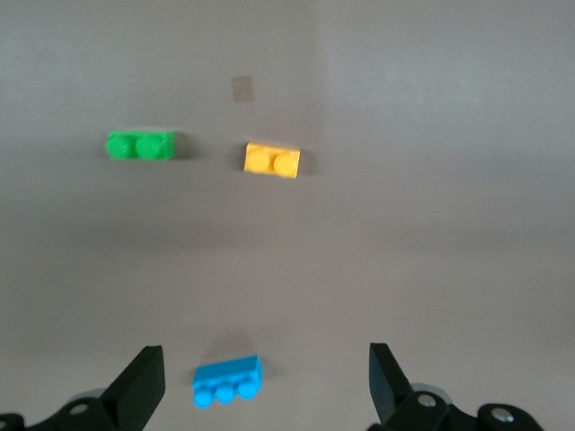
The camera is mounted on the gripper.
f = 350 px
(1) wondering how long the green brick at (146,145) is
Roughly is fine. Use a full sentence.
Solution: The true length of the green brick at (146,145), not its pixel size, is 7 cm.
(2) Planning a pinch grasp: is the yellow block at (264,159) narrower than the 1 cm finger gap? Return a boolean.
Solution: False
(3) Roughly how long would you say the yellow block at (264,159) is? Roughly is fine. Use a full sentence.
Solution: Lengthwise, the yellow block at (264,159) comes in at around 6 cm.
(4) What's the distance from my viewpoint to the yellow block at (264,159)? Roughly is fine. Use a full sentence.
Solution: From the look of it, the yellow block at (264,159) is 40 cm from the camera.
